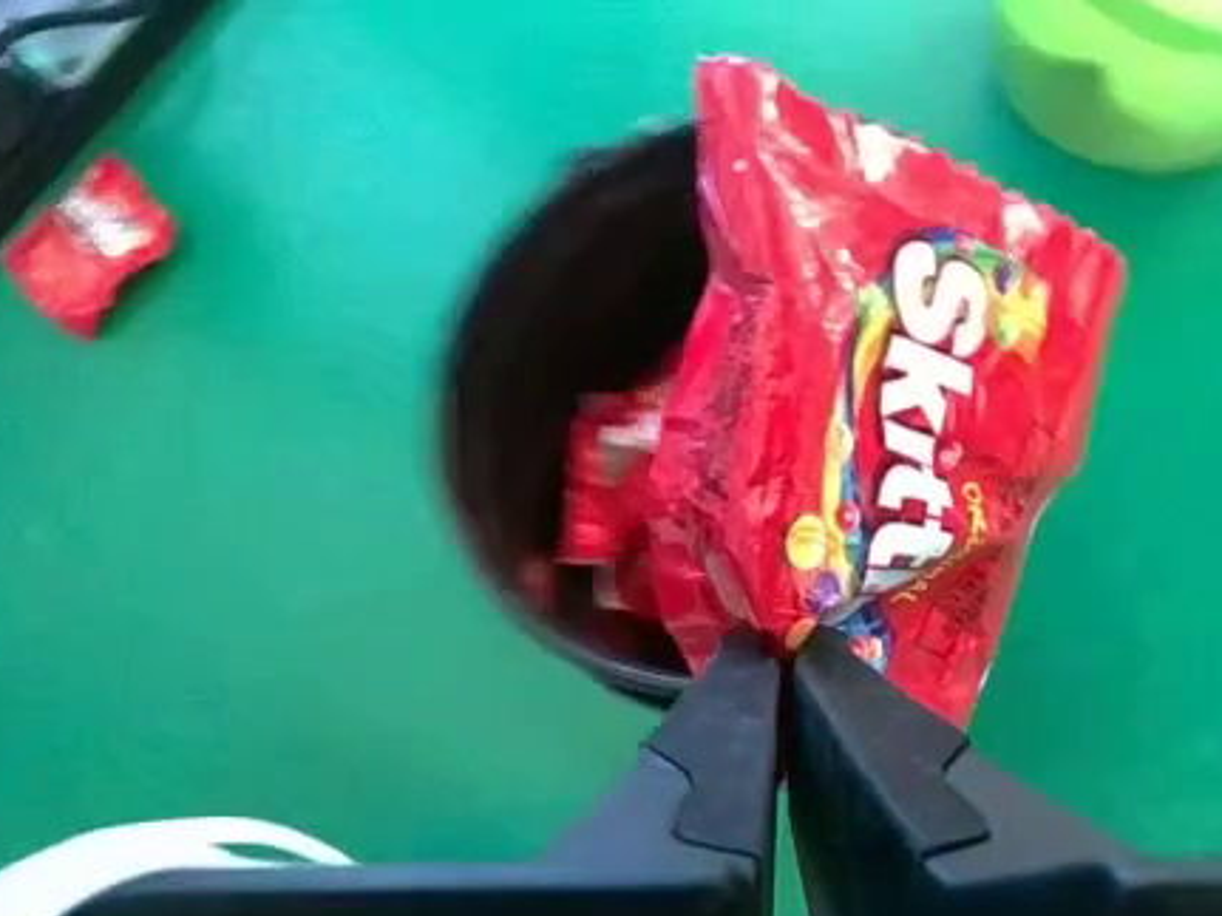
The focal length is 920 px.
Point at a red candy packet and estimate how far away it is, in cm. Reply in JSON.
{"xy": [94, 239], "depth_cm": 42.0}
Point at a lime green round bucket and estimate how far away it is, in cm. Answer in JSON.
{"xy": [1152, 83], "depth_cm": 27.1}
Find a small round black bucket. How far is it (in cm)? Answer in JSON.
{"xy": [579, 313], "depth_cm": 26.3}
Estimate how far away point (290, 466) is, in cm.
37.2
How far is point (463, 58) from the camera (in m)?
0.412
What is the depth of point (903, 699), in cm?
8.3
